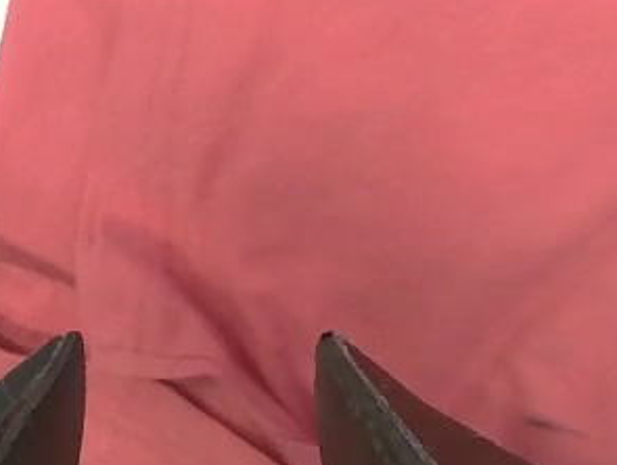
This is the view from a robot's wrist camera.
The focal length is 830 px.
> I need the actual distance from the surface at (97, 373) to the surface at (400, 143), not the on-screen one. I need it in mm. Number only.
112
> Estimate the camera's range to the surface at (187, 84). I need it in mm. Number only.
239
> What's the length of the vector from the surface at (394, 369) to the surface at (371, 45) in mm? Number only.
87
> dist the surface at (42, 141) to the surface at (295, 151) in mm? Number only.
81
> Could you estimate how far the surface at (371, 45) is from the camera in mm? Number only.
225
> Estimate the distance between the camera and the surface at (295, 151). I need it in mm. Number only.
232
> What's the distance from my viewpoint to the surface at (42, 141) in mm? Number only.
249
